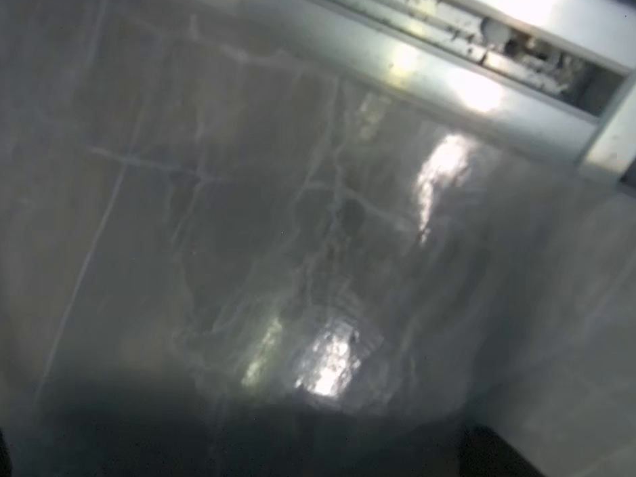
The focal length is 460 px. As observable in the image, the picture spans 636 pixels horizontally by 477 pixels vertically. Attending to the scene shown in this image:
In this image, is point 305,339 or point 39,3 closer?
point 39,3

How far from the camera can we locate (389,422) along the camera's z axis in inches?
4.22

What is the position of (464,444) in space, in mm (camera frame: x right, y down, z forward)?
(28, 39, 106)

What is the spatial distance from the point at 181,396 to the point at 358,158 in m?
0.06

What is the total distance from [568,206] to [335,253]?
3.9 centimetres

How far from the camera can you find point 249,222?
0.09 meters

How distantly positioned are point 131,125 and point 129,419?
0.222ft

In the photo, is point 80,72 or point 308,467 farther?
point 308,467

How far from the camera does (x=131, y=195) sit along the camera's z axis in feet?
0.27

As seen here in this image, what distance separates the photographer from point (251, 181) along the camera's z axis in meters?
0.08

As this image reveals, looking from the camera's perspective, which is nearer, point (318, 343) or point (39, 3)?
point (39, 3)

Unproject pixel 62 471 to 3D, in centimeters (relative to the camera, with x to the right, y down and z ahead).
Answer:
(-6.7, 5.6, 11.3)

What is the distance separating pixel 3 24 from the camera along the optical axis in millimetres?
66

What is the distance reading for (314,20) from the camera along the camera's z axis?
0.276ft

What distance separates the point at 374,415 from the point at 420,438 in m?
0.01

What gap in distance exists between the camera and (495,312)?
0.10 m

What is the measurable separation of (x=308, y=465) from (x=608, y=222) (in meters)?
0.08

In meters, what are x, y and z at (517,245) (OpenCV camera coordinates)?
(0.034, 0.001, 0.089)

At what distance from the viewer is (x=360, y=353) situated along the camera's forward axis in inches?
3.90

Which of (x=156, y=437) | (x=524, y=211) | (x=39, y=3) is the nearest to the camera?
(x=39, y=3)

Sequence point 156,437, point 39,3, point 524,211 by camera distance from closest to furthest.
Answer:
point 39,3, point 524,211, point 156,437

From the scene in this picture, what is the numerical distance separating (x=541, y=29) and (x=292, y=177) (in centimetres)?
5.1

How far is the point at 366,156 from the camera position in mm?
81
